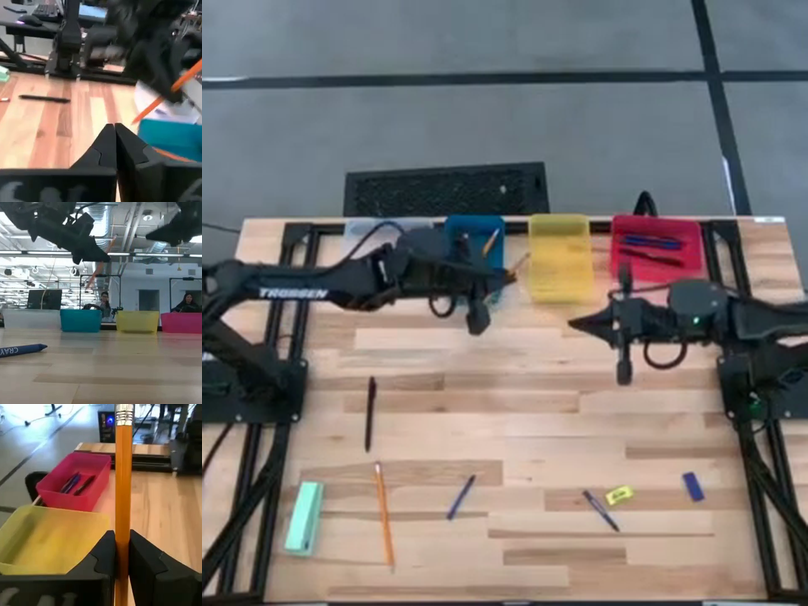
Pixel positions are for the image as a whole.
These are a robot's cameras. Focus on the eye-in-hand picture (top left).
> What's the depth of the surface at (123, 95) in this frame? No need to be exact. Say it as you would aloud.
six hundred thirty millimetres
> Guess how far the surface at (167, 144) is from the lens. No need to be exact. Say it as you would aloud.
four hundred sixty-four millimetres
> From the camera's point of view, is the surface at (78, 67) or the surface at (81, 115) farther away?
the surface at (78, 67)
